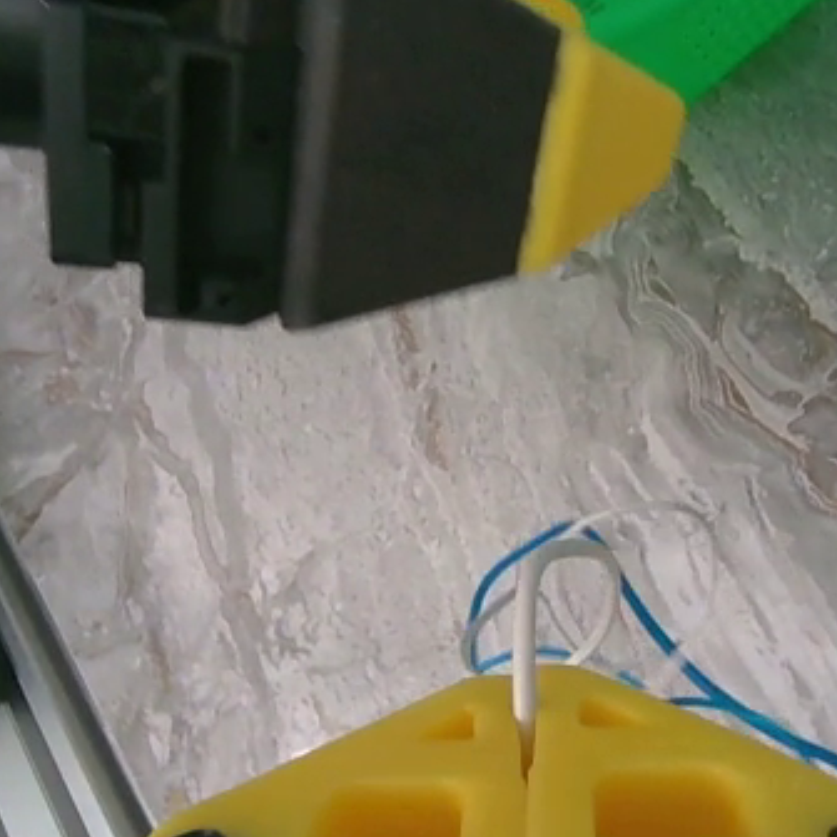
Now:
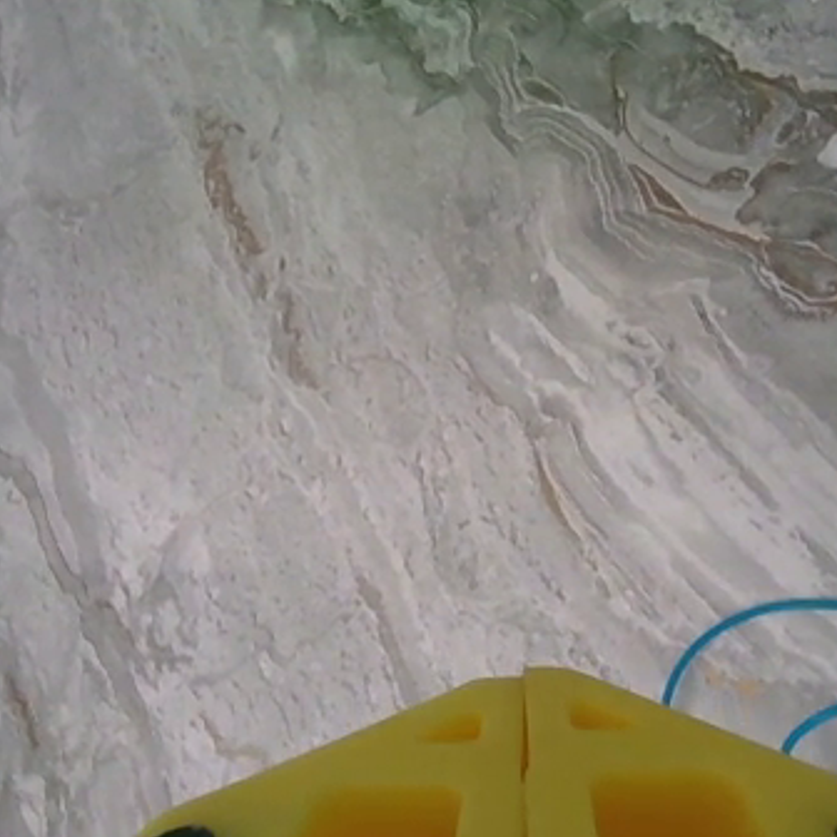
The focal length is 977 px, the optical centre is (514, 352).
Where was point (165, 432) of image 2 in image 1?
[316, 472]
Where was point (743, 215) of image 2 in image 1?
[793, 427]
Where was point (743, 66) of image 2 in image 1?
[814, 316]
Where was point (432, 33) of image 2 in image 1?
hidden
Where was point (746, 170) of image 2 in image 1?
[801, 395]
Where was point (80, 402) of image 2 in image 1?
[246, 430]
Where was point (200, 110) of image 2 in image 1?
hidden
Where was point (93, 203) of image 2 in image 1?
hidden
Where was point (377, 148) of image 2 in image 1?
[526, 297]
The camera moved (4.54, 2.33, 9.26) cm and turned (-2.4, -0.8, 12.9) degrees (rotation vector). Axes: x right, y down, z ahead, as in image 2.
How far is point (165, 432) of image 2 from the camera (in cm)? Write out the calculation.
Match in image 1: (316, 472)
Lens distortion: small
Without the rotation = (316, 472) rotated by (2.4, 0.8, -12.9) degrees = (358, 470)
Disparity in x = 358 − 165 = 193 px
Pixels from centre = 358 − 514 = -156 px
Depth = (focal length × move right − pixels from centre × move ahead) / disparity = (977 × 4.54 − (-156) × 9.26) / 193 = (4435.58 − (-1444.56)) / 193 = 5880.14 / 193 = 30.5 cm
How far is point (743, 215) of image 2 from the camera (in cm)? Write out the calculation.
Match in image 1: (793, 427)
Lens distortion: small
Without the rotation = (793, 427) rotated by (2.4, 0.8, -12.9) degrees = (813, 321)
Disparity in y = 321 − 215 = 106 px
Pixels from centre = 321 − 352 = -31 px
Depth = (focal length × move down − pixels from centre × move ahead) / disparity = (977 × 2.33 − (-31) × 9.26) / 106 = (2276.41 − (-287.06)) / 106 = 2563.47 / 106 = 24.2 cm
